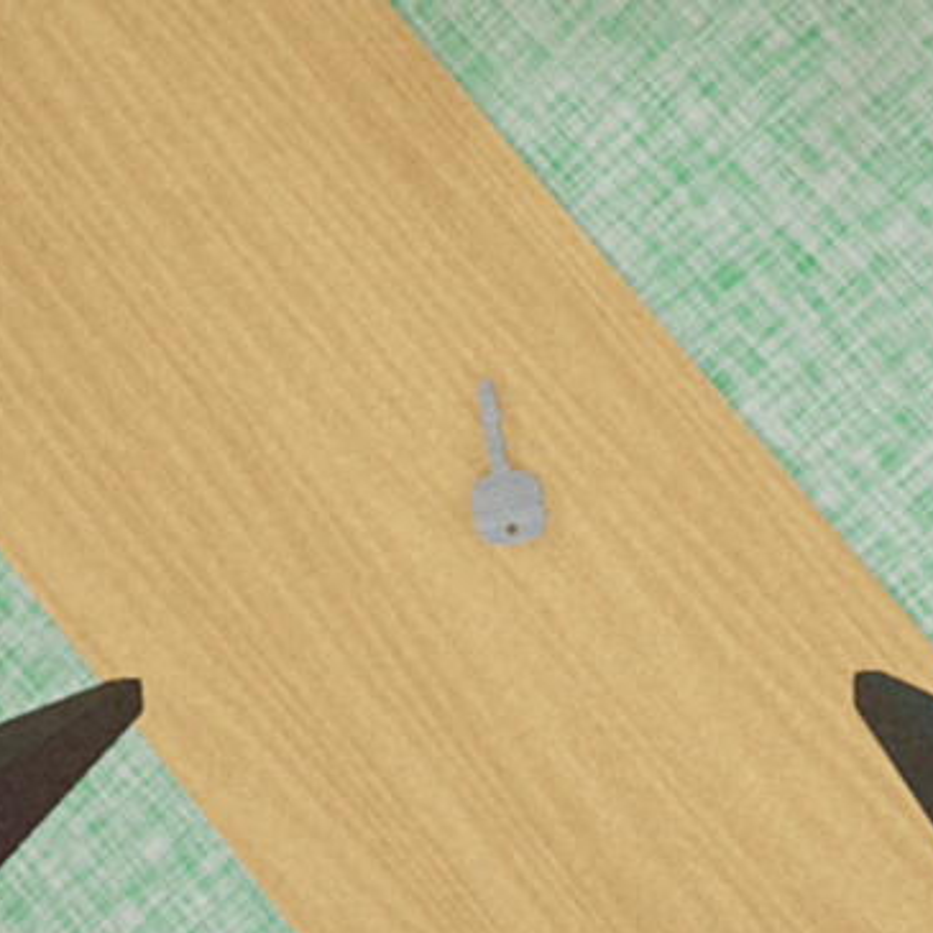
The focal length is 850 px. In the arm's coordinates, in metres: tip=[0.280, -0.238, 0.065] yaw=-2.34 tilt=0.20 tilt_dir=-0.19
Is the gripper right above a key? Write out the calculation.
Key: at (504, 486)
Spot straight below the gripper: (581, 569)
Gap right in the picture ~ -0.025 m
Gap up in the picture ~ 0.027 m
Picture right, in the arm's axes = (cos(yaw), sin(yaw)) = (cos(-2.34), sin(-2.34)) = (-0.696, -0.718)
Picture up, in the arm's axes = (-sin(yaw), cos(yaw)) = (0.718, -0.696)
Move = gap right * picture right + gap up * picture up = -0.025 * (-0.696, -0.718) + 0.027 * (0.718, -0.696) = (0.037, -0.001) m
Target = tip + move = (0.280, -0.238) + (0.037, -0.001) = (0.317, -0.239) m
Length of the move = sqrt(0.037**2 + (-0.001)**2) = 0.037 m
Lined up (within 0.02 m)? 0.037 >= 0.02, so no
